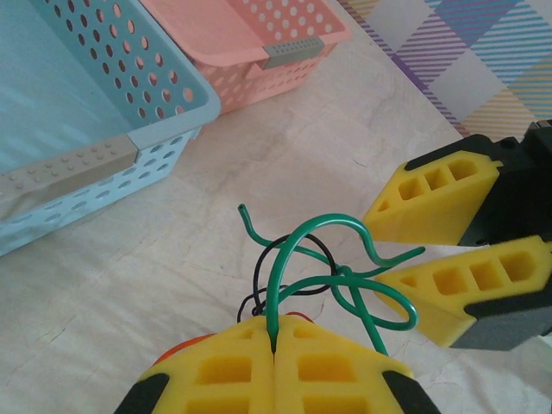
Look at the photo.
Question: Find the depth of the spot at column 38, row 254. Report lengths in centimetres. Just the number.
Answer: 18.9

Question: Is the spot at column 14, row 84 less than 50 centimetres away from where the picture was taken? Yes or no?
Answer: yes

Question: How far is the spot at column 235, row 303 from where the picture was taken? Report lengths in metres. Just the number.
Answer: 0.231

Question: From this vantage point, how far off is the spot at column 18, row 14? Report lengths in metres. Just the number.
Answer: 0.257

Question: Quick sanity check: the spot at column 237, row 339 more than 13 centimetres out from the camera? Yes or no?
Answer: no

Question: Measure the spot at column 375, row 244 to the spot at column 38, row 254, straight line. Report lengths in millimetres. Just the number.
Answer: 268

